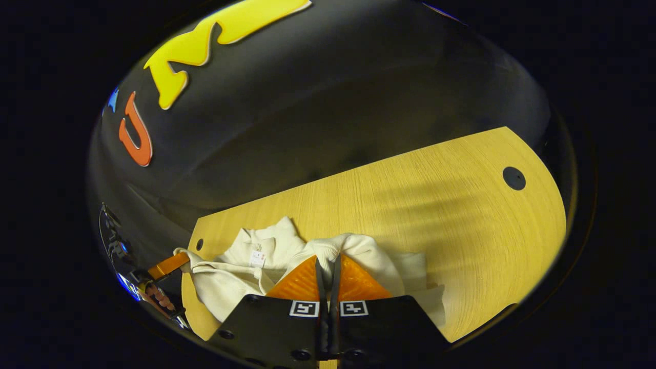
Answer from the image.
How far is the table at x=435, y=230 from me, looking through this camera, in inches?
7.2 in

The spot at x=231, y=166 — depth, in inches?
13.2 in

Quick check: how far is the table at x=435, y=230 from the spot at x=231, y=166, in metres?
0.422 m

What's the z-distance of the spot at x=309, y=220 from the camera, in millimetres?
297 mm

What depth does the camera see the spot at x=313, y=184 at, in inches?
14.3 in

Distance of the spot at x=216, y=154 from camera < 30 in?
Yes

